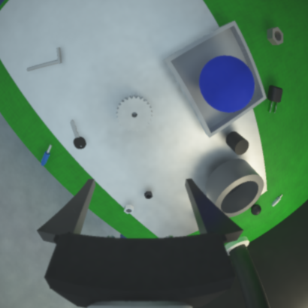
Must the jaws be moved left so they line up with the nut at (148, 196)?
No
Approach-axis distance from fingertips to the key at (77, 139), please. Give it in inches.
Approx. 2.9 in
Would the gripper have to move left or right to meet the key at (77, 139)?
Left
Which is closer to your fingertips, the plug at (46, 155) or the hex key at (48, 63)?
The plug
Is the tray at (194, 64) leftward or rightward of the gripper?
Right
